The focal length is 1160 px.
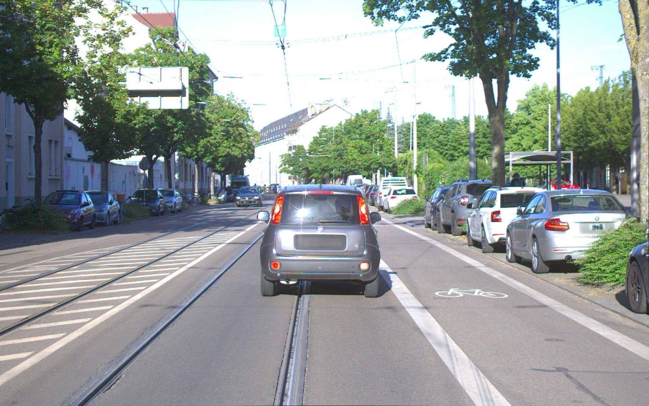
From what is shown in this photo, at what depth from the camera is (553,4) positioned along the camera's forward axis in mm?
33811

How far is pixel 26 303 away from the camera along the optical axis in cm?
1504

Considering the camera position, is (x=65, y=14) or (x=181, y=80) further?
(x=181, y=80)

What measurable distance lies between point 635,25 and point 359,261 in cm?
608

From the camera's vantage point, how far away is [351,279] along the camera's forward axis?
1470 cm

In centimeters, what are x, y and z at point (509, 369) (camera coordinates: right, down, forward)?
(159, 144, 981)

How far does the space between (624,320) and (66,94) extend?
29526mm

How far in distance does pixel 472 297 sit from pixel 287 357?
6.38 m

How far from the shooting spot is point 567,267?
21004 mm

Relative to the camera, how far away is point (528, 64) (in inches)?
1180

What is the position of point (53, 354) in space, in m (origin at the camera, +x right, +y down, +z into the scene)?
(-2.40, 1.38, 10.36)

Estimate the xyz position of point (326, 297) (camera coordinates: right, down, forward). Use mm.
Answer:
(56, 1310, 15574)

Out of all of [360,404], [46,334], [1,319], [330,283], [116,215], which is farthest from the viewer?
[116,215]

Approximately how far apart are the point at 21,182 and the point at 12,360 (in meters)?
39.0

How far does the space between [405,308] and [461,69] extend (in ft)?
62.4

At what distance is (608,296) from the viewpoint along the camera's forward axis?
1614cm

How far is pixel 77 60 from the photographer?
132 ft

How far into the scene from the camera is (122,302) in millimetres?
14928

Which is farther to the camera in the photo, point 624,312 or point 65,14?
point 65,14

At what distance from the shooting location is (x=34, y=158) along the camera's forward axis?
1916 inches

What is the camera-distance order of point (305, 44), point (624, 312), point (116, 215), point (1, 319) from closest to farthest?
1. point (1, 319)
2. point (624, 312)
3. point (305, 44)
4. point (116, 215)

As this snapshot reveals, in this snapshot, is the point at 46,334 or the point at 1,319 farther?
the point at 1,319

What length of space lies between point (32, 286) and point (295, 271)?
5.06 metres
